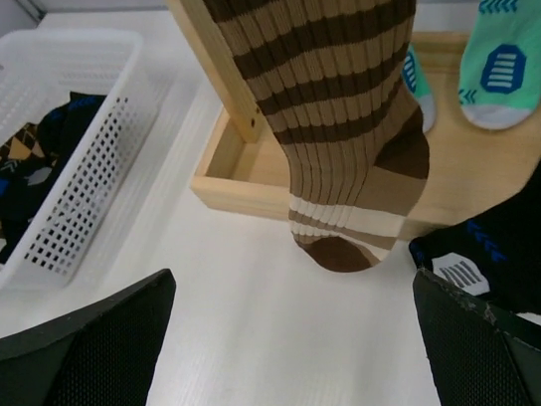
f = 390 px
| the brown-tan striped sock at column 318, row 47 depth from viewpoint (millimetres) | 140 |
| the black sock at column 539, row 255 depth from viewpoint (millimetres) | 220 |
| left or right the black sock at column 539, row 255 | right |
